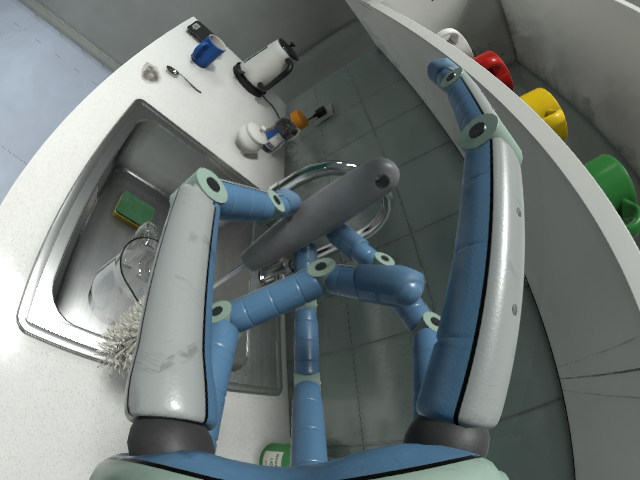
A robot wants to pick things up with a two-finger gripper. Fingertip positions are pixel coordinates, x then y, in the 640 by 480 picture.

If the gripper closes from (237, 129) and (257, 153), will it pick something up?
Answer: No

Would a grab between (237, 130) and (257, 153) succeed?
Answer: No

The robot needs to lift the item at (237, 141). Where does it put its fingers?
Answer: [[245, 123], [265, 145]]

